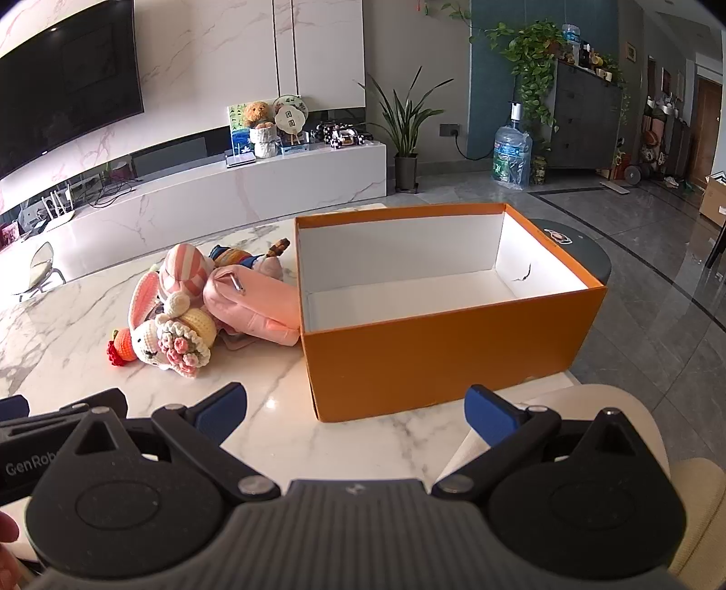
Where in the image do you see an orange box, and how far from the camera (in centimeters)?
[436,363], 27.8 centimeters

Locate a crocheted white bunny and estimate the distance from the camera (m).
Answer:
[150,341], 0.324 m

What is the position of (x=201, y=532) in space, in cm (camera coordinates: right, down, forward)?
(-2.5, 3.7, 4.2)

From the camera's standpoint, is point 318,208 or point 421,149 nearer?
point 318,208

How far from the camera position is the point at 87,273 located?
1.36m

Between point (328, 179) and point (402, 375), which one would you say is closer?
point (402, 375)

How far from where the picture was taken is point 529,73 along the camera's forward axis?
1719mm

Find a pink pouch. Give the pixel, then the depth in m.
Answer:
[254,302], 0.355 m

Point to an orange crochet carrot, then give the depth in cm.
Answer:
[124, 346], 34.6 cm

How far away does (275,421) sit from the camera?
30.9cm

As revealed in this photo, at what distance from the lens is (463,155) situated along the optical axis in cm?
215.6

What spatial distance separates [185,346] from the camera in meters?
0.31

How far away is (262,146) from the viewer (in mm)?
1503

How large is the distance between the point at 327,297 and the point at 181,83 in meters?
1.59

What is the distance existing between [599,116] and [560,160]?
0.68 meters

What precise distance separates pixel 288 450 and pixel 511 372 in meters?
0.23

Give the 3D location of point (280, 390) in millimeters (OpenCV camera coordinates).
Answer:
(-79, 88, 339)

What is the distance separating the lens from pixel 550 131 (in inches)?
74.22

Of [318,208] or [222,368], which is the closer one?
[222,368]

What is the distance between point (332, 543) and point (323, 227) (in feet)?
1.27

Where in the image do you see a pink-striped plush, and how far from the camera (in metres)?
(184, 272), 0.334 metres

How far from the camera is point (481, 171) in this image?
2.21 meters

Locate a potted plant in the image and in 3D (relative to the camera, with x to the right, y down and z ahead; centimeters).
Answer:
(404,136), at (26.0, -92.6, 169.9)
